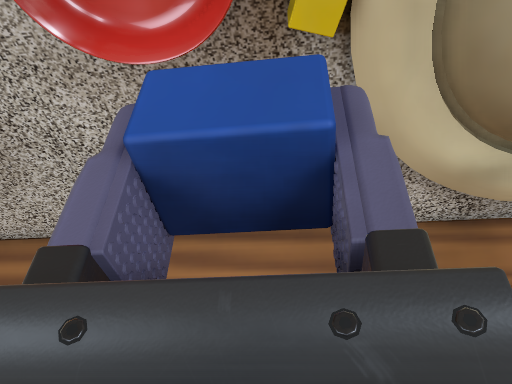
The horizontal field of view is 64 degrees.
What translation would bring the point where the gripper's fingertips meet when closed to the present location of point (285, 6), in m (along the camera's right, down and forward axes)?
(0.029, -0.145, 0.224)

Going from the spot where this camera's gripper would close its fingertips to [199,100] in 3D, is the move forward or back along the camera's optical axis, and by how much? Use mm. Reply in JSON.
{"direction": "back", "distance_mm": 29}

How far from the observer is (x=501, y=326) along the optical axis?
5.8 cm

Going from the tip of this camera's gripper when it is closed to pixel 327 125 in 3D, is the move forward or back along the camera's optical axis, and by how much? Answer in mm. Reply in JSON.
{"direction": "back", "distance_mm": 40}

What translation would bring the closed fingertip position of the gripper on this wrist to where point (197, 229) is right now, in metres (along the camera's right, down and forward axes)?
(-0.014, 0.026, -0.010)

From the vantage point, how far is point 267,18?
36.3cm

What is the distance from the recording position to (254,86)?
102mm

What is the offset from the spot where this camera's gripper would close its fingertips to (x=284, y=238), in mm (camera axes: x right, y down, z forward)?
(44, 82, 457)

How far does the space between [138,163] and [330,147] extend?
0.047 m

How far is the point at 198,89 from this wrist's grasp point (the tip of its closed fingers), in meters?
0.030

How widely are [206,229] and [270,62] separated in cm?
5.0

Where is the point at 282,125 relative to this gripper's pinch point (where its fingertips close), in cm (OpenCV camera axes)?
(0.9, 0.1, -3.9)

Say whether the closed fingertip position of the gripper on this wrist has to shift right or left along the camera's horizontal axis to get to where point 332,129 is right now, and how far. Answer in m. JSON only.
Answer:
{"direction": "right", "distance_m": 0.020}

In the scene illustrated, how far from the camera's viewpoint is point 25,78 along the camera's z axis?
0.418m

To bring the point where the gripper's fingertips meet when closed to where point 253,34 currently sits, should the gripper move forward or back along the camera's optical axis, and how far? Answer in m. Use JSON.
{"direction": "forward", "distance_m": 0.245}

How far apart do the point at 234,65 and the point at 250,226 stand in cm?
4.5

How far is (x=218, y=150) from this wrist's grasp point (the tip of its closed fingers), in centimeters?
3.5

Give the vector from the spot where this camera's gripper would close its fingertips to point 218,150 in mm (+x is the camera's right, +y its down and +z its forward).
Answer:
(-6, 6, -34)

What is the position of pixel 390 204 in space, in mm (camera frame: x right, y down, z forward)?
(27, 3, 83)

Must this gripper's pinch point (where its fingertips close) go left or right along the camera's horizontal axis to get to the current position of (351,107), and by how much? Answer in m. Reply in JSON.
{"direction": "right", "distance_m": 0.027}
